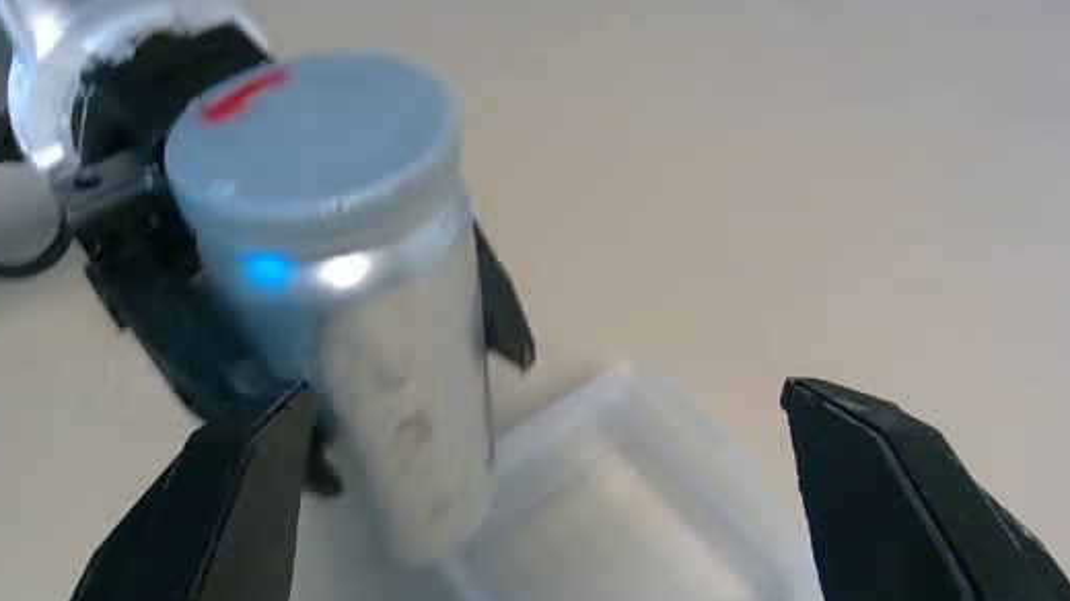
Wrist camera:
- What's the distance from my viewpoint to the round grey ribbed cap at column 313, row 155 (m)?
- Roughly 0.136 meters from the viewpoint.
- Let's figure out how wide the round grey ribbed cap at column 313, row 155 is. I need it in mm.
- That'd be about 49 millimeters.
